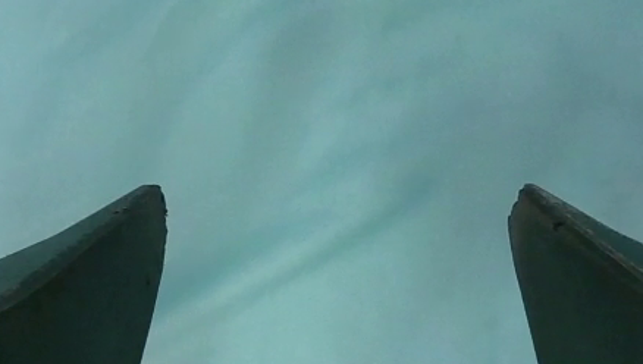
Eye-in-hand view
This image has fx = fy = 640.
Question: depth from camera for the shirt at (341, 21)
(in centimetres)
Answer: 23.2 centimeters.

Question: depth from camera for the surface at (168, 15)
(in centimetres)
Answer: 25.2 centimeters.

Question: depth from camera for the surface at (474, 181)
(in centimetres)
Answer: 22.9 centimeters.

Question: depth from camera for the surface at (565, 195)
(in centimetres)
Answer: 22.1 centimeters.

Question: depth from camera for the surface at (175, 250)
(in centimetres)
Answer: 27.0 centimeters.

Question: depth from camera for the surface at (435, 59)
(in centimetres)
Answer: 22.5 centimeters.

